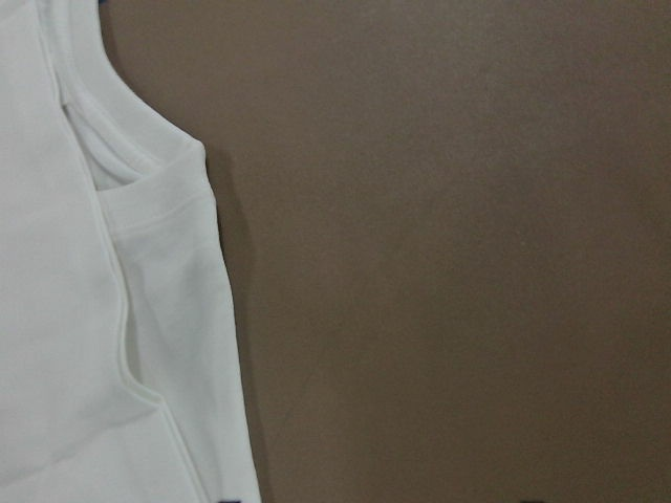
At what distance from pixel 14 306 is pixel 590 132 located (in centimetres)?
26.8

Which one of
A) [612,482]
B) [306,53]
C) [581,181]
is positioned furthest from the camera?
[306,53]

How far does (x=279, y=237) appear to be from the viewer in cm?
21.3

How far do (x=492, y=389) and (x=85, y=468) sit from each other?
0.171 meters

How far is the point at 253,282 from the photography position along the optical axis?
0.212 meters

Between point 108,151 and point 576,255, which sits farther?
point 108,151

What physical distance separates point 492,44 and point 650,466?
0.572ft

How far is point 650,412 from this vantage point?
0.172 m

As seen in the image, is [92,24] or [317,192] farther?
[92,24]

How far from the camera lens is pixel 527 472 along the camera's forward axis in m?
0.177

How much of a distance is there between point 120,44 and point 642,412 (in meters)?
0.285

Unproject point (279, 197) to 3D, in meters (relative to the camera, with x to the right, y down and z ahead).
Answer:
(-0.026, -0.023, 0.216)

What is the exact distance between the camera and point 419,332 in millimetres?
193

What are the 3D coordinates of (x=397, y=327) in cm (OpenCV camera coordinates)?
(2.5, 3.1, 19.6)

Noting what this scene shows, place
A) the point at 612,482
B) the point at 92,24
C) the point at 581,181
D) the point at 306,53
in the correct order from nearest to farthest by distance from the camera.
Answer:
the point at 612,482
the point at 581,181
the point at 306,53
the point at 92,24

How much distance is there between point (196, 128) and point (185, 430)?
0.448 feet

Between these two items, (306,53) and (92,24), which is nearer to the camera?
(306,53)

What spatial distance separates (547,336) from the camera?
0.601ft

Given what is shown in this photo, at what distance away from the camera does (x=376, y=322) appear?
0.648 feet

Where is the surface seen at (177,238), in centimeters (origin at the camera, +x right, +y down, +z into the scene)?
(-7.1, -0.5, 21.6)

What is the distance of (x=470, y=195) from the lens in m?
0.199

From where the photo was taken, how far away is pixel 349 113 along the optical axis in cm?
21.6

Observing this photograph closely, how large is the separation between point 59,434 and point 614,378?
228 mm
